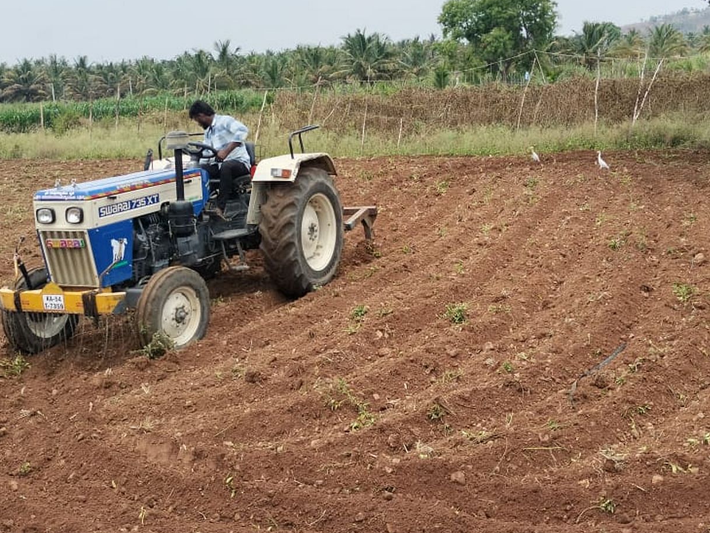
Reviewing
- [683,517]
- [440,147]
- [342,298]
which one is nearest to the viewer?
[683,517]

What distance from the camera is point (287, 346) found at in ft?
18.7

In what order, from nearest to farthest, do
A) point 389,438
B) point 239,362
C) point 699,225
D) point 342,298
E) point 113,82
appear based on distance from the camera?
1. point 389,438
2. point 239,362
3. point 342,298
4. point 699,225
5. point 113,82

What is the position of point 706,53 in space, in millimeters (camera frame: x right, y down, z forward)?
(11781, -7130, 27035)

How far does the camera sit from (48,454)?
14.7ft

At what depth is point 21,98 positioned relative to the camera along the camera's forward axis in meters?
50.1

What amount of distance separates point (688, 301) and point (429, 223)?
388 centimetres

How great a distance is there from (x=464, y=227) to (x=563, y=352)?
3908 mm

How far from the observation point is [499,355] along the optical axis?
206 inches

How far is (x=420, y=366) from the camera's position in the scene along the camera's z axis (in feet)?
16.8

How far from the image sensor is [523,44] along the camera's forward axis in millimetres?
43761

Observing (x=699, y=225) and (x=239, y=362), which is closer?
(x=239, y=362)

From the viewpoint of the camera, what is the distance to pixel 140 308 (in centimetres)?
541

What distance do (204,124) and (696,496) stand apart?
4.79m

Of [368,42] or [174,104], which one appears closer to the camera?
[174,104]

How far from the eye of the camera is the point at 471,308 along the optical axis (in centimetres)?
614

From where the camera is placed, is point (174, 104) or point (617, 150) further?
point (174, 104)

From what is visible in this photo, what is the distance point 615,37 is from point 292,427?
128 feet

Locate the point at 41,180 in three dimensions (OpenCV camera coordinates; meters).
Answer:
(-5.61, -1.55, 14.81)

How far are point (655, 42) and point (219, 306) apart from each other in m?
37.0

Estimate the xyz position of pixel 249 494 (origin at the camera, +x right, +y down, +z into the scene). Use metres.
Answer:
(-0.49, 1.06, 3.88)

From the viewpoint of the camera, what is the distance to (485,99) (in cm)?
1936

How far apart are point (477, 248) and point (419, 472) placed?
423 cm
